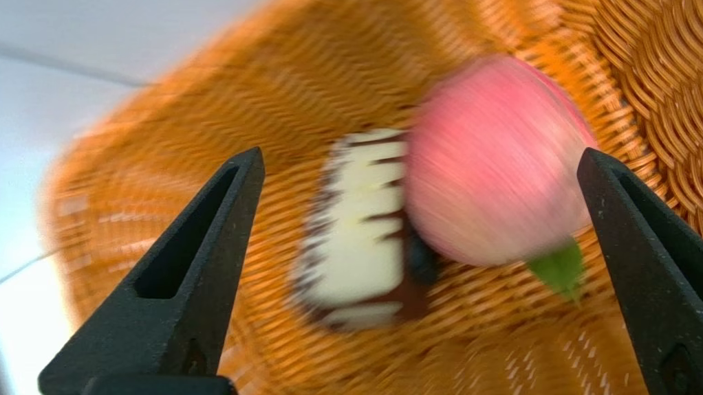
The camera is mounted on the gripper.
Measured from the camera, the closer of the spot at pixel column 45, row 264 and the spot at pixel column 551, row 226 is the spot at pixel column 551, row 226.
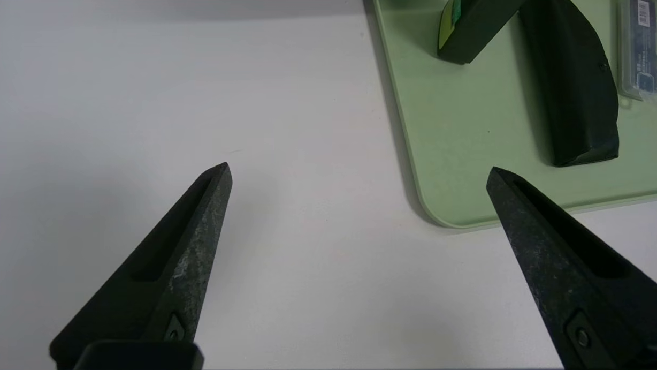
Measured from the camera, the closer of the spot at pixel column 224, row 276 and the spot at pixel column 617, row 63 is the spot at pixel column 224, row 276.
